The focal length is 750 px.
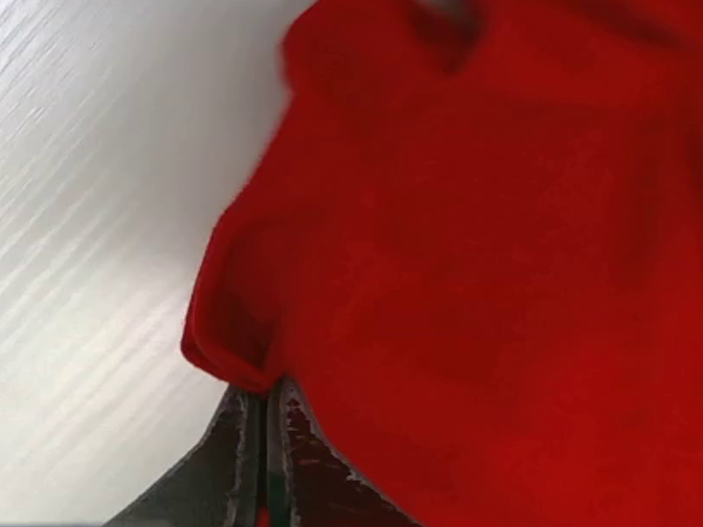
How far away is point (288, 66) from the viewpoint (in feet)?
0.542

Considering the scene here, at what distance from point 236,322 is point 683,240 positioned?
11.8 cm

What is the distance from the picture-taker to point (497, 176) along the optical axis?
182mm

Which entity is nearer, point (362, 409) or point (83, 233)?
point (83, 233)

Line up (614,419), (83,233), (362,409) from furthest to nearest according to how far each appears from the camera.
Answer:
1. (614,419)
2. (362,409)
3. (83,233)

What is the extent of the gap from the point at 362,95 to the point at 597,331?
0.299 feet

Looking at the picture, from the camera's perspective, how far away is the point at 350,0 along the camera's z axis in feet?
0.531

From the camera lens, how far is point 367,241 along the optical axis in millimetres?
180

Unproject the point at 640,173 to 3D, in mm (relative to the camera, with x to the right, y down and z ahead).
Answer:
(70, -22, 192)

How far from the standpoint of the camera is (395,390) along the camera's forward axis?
0.643 ft

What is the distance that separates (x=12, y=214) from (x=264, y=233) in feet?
0.185

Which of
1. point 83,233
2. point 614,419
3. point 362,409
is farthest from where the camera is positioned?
point 614,419

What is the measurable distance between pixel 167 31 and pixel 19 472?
0.381 feet

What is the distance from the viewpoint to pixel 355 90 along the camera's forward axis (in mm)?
168

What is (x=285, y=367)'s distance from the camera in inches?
7.01

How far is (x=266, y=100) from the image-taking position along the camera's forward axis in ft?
0.554

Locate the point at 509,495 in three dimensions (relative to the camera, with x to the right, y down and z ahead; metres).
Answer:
(0.045, 0.067, 0.219)

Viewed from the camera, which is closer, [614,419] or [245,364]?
[245,364]

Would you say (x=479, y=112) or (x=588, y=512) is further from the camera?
(x=588, y=512)

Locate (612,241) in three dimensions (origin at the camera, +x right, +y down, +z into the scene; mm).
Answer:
(65, -5, 196)

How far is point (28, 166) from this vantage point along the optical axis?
0.158 m

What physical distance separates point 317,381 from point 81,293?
2.42 inches

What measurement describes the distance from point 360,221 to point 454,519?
0.317 ft
